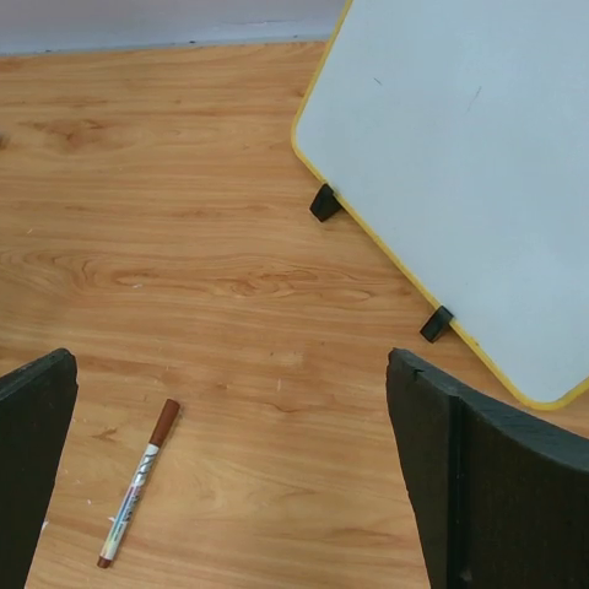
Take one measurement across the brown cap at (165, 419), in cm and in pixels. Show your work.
True size ~ 3.9 cm
Edge pixels: (156, 444), (174, 400)
Size in pixels = sqrt((174 - 156)**2 + (444 - 400)**2) = 48 px
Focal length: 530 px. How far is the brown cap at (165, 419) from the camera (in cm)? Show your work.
Depth = focal length * true size / size in pixels = 530 * 3.9 / 48 = 43.1 cm
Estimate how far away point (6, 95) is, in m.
0.721
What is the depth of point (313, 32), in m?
0.656
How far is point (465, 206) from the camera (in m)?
0.395
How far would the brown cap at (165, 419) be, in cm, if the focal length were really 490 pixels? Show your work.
Depth = focal length * true size / size in pixels = 490 * 3.9 / 48 = 39.8 cm
